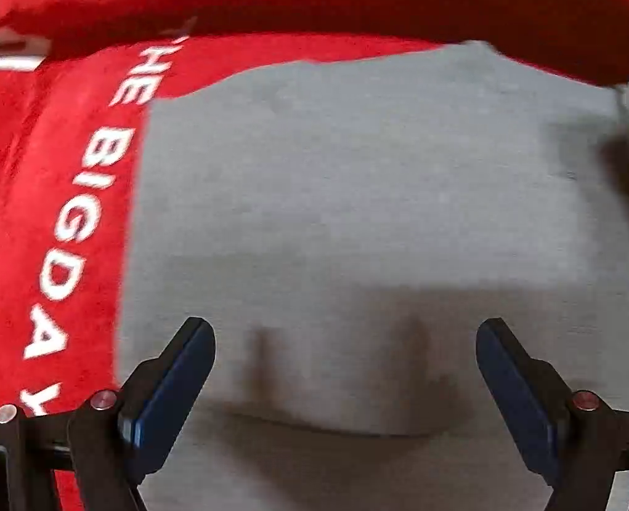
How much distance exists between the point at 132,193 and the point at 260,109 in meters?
0.088

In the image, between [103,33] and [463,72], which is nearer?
[463,72]

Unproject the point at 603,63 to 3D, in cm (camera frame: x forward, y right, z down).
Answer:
(17.4, 19.2, -12.4)

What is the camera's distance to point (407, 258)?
0.535 ft

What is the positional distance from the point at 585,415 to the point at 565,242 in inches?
5.04

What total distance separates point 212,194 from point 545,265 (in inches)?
6.52

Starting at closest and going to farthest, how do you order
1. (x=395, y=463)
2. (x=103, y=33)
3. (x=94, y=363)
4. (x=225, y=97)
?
(x=395, y=463), (x=94, y=363), (x=225, y=97), (x=103, y=33)

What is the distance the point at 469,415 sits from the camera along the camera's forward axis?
0.143 metres

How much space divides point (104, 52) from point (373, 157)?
258mm

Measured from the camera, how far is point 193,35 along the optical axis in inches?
9.47

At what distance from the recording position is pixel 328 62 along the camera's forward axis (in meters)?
0.208

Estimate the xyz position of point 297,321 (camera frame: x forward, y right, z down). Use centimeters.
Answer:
(15.8, -0.7, 2.8)

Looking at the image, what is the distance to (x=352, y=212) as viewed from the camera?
17.2cm

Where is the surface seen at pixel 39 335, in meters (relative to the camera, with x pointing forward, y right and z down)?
(0.179, -0.163, 0.051)

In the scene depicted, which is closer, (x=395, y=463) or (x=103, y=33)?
(x=395, y=463)

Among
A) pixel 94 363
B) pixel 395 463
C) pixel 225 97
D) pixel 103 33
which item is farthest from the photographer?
pixel 103 33

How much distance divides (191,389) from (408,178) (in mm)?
134

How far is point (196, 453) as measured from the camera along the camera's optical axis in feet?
0.480

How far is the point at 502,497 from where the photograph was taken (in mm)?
134

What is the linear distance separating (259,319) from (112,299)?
0.086m

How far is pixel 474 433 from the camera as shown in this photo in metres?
0.142

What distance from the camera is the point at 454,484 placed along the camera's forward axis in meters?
0.138

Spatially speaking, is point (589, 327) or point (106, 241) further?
point (106, 241)
